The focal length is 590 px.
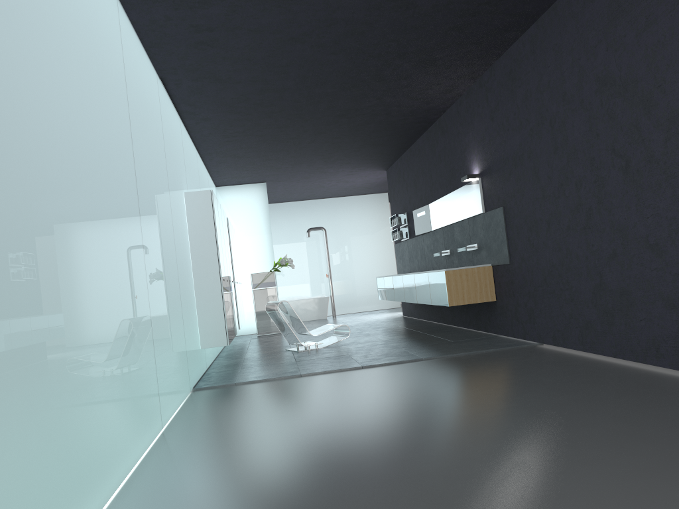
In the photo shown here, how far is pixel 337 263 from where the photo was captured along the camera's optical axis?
18.9 meters

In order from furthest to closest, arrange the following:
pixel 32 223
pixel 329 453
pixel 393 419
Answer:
pixel 393 419 → pixel 329 453 → pixel 32 223

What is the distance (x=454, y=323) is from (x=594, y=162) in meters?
5.51

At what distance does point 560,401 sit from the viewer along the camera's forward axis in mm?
4482

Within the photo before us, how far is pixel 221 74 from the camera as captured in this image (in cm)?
727

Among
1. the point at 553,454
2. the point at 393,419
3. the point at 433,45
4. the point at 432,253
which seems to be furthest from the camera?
the point at 432,253

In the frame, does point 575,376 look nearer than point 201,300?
Yes

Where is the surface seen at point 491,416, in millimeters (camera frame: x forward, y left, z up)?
(4286, -1109, -1088)

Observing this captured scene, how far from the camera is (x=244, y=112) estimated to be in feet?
29.2

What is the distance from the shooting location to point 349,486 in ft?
10.4

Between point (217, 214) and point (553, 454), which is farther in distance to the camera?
point (217, 214)

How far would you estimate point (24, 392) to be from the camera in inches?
94.4

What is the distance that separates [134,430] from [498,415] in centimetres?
259

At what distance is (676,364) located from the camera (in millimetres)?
5007

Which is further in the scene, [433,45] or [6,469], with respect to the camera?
[433,45]

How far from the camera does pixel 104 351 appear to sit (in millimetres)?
3578

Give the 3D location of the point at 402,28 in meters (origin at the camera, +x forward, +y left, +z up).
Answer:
(6.52, -0.70, 2.65)

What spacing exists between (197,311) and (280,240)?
1057 centimetres

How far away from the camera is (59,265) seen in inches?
117

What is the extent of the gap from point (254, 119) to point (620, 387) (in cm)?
673

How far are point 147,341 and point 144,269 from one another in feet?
2.09

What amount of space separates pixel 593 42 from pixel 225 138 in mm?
6380

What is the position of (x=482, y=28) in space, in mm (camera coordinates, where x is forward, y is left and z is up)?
(6749, -1640, 2747)
